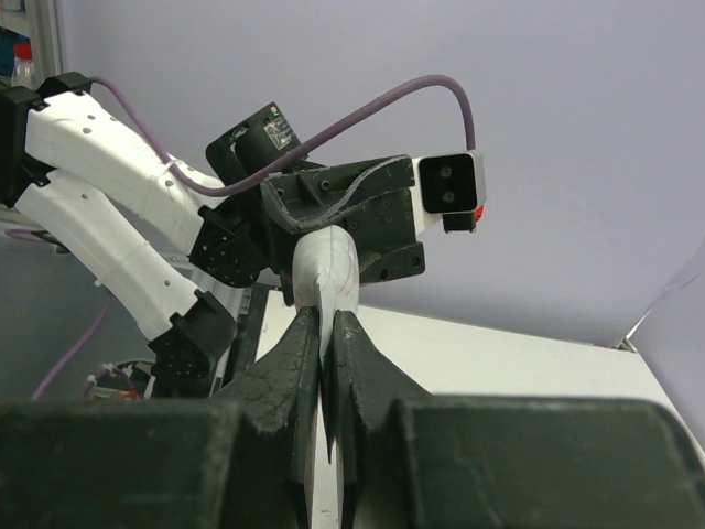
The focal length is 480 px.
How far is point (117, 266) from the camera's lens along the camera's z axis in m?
0.479

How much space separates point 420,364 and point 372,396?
2.281 ft

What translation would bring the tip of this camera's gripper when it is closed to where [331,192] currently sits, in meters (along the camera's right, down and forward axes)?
(-0.006, -0.064, 0.156)

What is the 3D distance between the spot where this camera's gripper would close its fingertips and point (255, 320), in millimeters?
624

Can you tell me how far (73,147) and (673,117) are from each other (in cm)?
78.0

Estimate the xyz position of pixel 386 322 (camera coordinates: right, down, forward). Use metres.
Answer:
(0.057, 0.098, 0.816)

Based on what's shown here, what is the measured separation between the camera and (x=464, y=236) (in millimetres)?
814

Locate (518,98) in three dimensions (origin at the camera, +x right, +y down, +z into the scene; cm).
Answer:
(23.5, -23.5, 68.4)

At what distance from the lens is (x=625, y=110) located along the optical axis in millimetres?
698

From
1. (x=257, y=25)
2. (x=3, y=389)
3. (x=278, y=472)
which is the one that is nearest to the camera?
(x=278, y=472)

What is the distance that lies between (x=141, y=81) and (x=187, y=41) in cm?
9.0

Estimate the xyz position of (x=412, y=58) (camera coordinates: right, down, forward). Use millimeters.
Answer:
(81, -279, 649)

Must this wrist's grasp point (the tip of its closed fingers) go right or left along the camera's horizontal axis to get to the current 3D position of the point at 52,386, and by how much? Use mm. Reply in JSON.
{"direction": "left", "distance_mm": 358}

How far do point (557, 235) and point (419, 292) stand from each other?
255mm

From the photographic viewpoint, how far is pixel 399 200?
32.7 centimetres

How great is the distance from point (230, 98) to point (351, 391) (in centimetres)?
66.4

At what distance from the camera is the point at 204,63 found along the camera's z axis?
2.114 feet

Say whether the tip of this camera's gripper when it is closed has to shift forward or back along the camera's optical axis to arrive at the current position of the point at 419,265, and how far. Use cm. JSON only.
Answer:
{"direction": "forward", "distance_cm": 18.7}

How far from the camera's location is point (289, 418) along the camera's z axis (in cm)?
7.1

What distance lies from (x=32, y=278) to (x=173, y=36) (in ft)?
1.350

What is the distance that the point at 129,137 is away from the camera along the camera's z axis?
0.429 metres

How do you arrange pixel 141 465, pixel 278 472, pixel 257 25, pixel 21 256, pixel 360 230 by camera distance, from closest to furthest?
pixel 141 465, pixel 278 472, pixel 360 230, pixel 257 25, pixel 21 256

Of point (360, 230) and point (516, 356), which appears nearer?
point (360, 230)

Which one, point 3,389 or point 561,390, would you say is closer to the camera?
point 3,389

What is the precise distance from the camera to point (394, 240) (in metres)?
0.335

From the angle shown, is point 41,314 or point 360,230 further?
point 41,314

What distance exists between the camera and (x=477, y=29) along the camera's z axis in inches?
24.80
